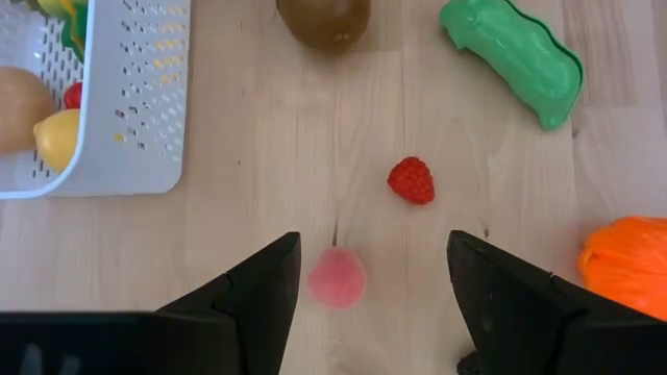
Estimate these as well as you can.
The 3D distance between pixel 363,258 and the small red berry at 412,179 comes to 0.054 m.
Along the optical axis, pixel 583,140 is offset behind pixel 103,141 by 0.043 m.
The depth of the small red berry at 412,179 is 0.184 m.
Pixel 611,129 sits 0.186 m from the camera.
Comparing pixel 192,67 and pixel 363,258, the more distant object is pixel 192,67.
Measured in 3D, the distance from pixel 611,129 to pixel 192,67 is 0.259 m.
The distance between the camera and pixel 59,228 comes out to 0.227 m.
